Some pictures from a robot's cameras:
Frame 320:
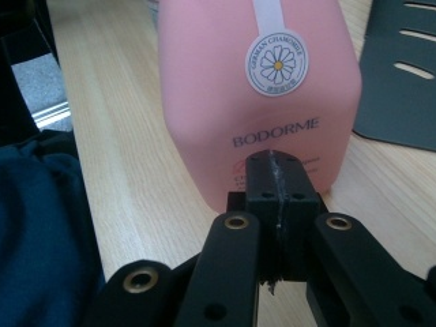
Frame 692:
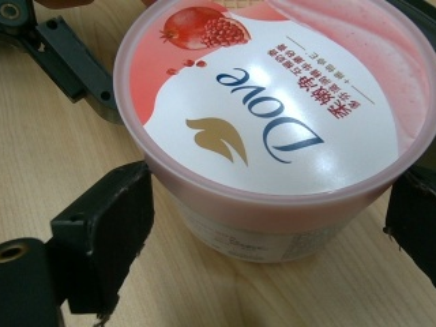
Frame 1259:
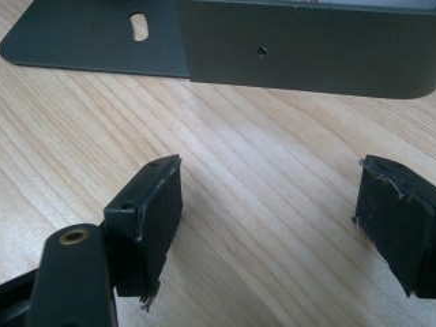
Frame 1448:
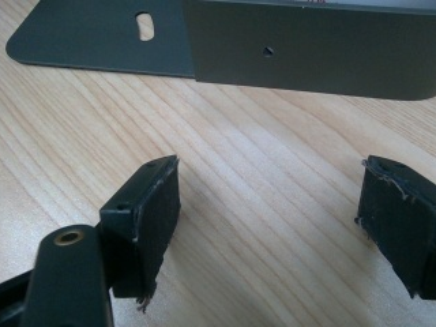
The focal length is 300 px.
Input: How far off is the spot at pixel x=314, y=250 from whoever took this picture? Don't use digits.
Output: ninety-eight millimetres
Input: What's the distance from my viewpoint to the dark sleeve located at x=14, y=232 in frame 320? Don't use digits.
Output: one hundred eighty-three millimetres
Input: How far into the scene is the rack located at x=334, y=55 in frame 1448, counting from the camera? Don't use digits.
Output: one hundred twelve millimetres
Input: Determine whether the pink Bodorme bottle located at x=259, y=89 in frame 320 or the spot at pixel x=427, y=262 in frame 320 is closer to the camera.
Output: the pink Bodorme bottle located at x=259, y=89 in frame 320
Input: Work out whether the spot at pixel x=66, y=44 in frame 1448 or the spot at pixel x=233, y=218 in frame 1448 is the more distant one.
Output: the spot at pixel x=66, y=44 in frame 1448
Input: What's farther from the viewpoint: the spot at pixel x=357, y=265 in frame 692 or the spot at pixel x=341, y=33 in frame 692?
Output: the spot at pixel x=357, y=265 in frame 692
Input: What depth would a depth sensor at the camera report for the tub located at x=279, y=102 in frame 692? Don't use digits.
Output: seventy-one millimetres
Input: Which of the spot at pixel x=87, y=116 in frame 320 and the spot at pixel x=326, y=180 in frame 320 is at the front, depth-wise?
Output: the spot at pixel x=326, y=180 in frame 320
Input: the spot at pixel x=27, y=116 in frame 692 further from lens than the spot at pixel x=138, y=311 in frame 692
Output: yes
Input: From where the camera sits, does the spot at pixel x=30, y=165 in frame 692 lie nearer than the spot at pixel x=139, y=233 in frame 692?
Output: no
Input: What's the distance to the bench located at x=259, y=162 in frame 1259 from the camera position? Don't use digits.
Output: one hundred sixteen millimetres
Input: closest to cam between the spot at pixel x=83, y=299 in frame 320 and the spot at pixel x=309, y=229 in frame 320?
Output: the spot at pixel x=309, y=229 in frame 320
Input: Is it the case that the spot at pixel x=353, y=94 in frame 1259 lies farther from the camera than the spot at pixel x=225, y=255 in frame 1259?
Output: yes
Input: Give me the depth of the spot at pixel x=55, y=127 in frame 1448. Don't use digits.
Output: one hundred thirty-two millimetres
